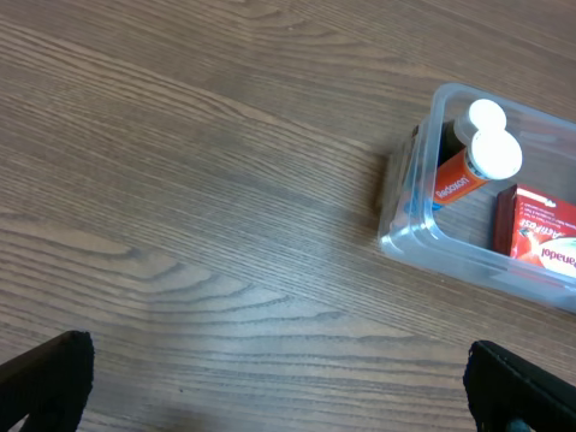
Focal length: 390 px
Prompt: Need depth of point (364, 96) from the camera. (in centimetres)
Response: Roughly 40.5 centimetres

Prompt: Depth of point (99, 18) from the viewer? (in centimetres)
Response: Roughly 36.2 centimetres

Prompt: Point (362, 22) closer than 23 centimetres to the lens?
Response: No

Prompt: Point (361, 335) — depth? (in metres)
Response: Roughly 0.337 metres

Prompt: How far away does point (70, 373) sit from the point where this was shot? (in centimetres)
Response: Roughly 8.5 centimetres

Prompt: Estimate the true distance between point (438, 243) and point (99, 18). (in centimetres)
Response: Roughly 36.0 centimetres

